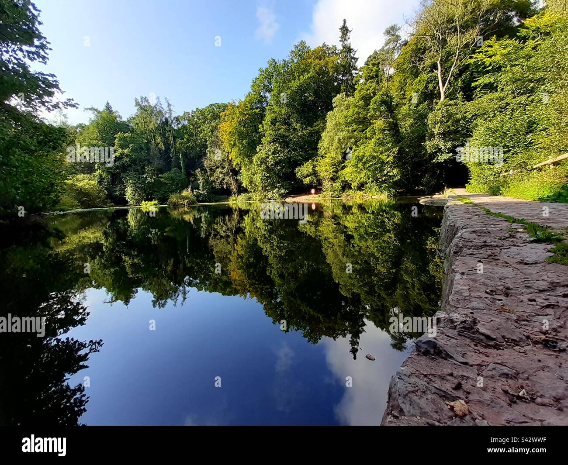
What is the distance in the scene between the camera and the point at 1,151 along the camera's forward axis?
605cm

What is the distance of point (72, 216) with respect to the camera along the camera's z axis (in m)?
23.9

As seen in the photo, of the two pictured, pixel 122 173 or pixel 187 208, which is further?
pixel 122 173

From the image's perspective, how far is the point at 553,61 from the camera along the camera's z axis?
29.0ft

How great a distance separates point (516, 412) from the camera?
1151 mm

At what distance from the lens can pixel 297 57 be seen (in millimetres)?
34656

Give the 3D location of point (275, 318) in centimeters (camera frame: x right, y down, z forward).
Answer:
(-15, 150, 433)

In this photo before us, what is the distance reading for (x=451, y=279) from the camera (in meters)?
3.01

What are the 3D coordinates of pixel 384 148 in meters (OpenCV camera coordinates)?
(8.35, -6.98, 20.62)

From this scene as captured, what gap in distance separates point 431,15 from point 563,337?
94.7ft

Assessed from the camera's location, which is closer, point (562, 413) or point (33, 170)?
point (562, 413)

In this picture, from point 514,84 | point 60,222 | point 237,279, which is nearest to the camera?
point 237,279

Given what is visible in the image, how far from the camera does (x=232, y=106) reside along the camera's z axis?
3719 cm

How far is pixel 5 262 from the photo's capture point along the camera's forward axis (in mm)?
7918

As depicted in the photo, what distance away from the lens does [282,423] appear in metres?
2.26

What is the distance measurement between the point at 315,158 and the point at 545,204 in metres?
25.0

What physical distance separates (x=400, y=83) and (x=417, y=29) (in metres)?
4.66

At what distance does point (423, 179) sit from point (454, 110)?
598 cm

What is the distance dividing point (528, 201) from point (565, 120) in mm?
2912

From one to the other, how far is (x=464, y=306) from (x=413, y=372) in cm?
106

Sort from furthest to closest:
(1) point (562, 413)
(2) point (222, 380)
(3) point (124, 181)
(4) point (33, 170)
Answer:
(3) point (124, 181)
(4) point (33, 170)
(2) point (222, 380)
(1) point (562, 413)

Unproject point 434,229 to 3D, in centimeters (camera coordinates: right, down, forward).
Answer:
(526, -11, 864)

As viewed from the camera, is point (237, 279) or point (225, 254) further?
point (225, 254)
